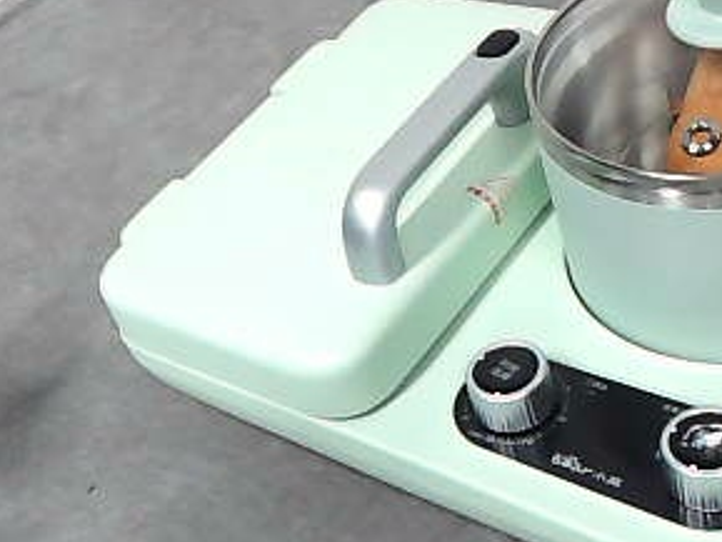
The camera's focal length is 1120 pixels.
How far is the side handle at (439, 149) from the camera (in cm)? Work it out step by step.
Real span ~ 13.0 cm
Endpoints: (347, 262), (532, 36)
Apparent span = sqrt((532 - 347)**2 + (262 - 36)**2) = 292 px
Depth = focal length * real span / apparent span = 1120 * 13.0 / 292 = 49.9 cm
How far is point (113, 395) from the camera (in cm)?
60.3
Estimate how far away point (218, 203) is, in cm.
53.8
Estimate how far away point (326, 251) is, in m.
0.494
